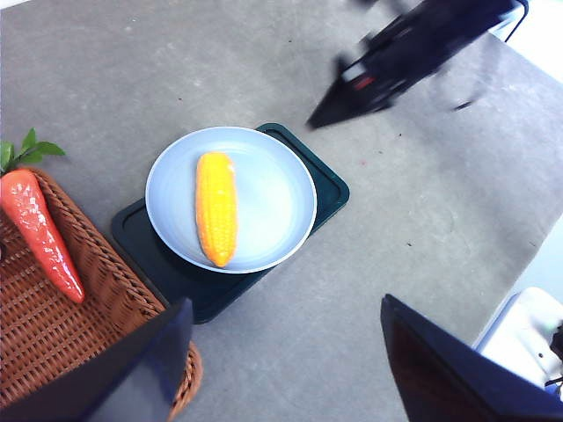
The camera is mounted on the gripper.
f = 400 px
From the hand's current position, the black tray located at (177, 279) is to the left.
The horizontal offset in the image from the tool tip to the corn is 83 millimetres to the left.
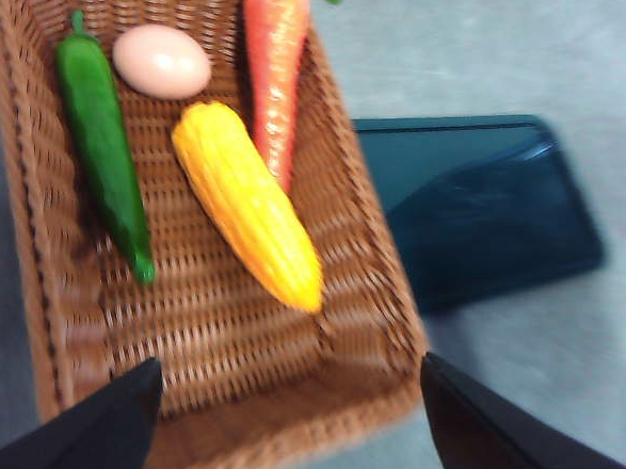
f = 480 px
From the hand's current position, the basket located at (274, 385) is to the left.
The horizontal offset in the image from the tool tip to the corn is 35 millimetres to the left.
